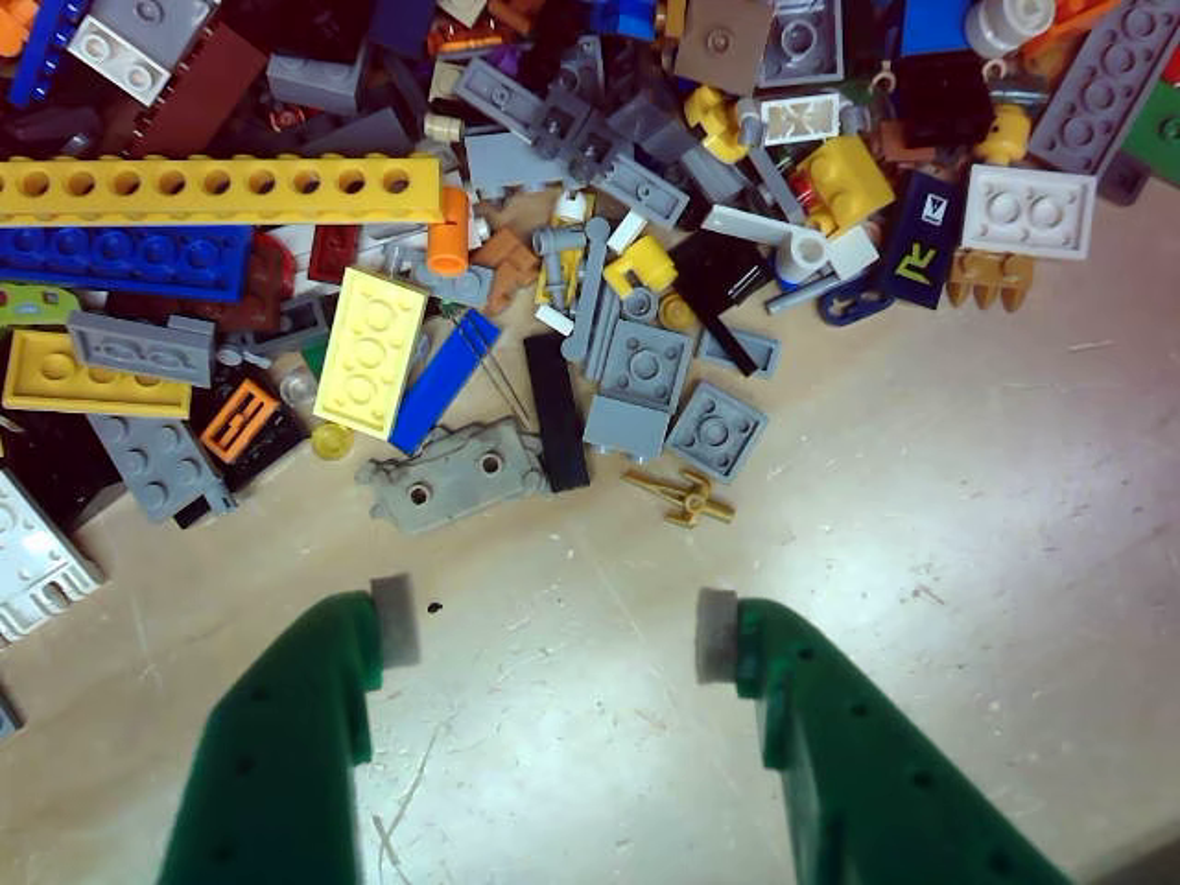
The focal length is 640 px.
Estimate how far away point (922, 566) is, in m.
0.193
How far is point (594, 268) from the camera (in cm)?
17.0
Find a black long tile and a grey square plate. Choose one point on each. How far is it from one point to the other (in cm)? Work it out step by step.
Black long tile: pixel (555, 408), depth ≈ 18.0 cm
Grey square plate: pixel (716, 426), depth ≈ 18.2 cm
Difference across the image ≈ 4.6 cm
Depth difference = 18.2 - 18.0 = 0.2 cm
Straight-line distance = sqrt(difference across the image^2 + depth difference^2) = sqrt(4.6^2 + 0.2^2) = 4.6 cm
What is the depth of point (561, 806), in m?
0.200
